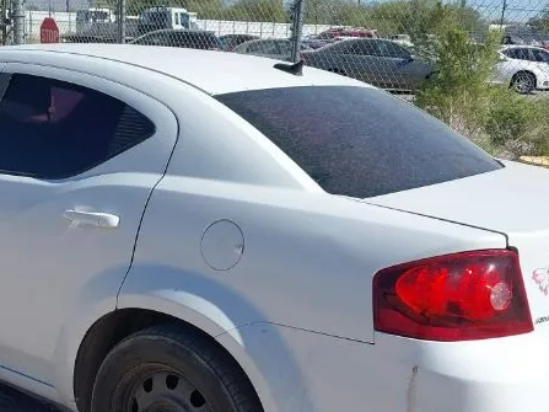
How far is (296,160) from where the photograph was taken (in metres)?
2.85

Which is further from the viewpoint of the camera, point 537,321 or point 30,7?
point 30,7

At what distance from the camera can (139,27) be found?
39.0 feet

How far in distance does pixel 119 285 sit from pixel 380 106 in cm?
141

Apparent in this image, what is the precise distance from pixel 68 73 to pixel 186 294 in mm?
1216

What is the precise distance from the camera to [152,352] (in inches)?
111

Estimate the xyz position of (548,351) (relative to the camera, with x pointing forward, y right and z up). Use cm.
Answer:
(252, 80, -43)

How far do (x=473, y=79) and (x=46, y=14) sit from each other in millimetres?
7738

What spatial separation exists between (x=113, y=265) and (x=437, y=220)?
3.74ft

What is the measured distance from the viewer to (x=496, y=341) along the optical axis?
242cm

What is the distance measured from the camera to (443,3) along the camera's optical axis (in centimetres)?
953

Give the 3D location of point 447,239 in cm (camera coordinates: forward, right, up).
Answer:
(242, 49, -10)

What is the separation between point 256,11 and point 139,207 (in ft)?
27.9

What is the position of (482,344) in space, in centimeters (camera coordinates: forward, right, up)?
(240, 58, -39)

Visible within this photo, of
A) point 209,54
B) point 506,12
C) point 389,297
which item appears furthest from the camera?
point 506,12

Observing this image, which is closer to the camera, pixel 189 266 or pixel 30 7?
pixel 189 266

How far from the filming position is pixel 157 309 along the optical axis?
278 centimetres

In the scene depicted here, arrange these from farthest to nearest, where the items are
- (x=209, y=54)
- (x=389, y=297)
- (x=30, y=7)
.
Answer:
(x=30, y=7) → (x=209, y=54) → (x=389, y=297)

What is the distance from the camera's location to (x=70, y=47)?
12.1ft

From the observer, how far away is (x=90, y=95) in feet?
10.8

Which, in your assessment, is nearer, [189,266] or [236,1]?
[189,266]

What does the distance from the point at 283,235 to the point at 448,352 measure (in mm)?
601

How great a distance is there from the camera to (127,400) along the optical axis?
3.00 meters
